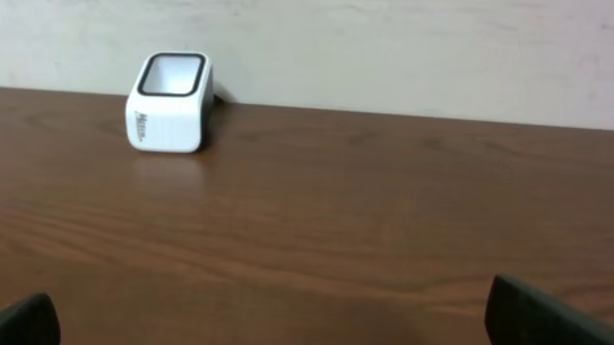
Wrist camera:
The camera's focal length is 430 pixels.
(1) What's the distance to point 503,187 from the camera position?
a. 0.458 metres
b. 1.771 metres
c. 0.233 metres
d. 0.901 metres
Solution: a
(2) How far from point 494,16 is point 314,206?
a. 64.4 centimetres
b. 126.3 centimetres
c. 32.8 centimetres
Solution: c
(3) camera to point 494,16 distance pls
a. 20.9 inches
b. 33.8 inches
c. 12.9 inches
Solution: a
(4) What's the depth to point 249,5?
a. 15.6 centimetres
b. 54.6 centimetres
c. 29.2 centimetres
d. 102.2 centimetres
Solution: b
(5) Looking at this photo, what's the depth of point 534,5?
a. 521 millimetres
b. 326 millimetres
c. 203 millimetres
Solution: a
